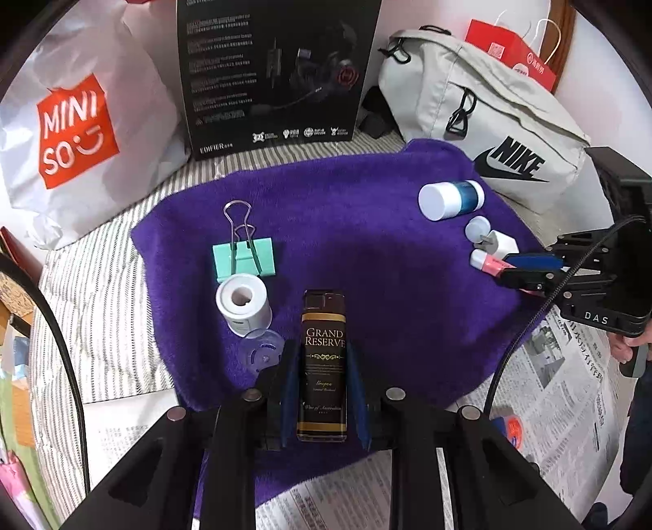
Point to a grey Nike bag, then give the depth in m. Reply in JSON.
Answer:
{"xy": [489, 122], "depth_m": 0.209}

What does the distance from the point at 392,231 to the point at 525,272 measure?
12.3cm

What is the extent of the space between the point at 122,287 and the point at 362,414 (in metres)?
0.20

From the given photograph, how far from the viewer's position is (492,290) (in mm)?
189

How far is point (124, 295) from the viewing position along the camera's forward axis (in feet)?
0.51

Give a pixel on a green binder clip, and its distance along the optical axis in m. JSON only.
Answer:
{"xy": [245, 257], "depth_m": 0.162}

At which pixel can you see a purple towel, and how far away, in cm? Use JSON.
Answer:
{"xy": [367, 245], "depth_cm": 19.7}

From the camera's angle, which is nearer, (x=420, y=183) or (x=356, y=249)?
(x=356, y=249)

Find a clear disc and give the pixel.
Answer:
[263, 353]

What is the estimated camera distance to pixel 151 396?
0.399 ft

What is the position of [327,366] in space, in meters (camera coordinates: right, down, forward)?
(0.002, 0.039, 0.113)

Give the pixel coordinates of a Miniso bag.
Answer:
[78,131]

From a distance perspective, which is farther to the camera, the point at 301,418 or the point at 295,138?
the point at 295,138

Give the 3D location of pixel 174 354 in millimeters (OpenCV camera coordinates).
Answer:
(-75, 36, 107)

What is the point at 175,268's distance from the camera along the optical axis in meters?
0.14

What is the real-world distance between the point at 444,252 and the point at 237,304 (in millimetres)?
176

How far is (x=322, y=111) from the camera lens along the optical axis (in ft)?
0.82

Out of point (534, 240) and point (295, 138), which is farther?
point (295, 138)

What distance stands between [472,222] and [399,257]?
0.300 feet

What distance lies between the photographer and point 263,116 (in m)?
0.23

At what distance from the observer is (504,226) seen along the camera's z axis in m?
0.22

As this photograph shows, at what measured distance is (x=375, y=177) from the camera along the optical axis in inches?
8.96

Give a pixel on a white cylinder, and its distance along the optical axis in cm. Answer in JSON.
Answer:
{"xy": [243, 308], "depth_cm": 12.8}
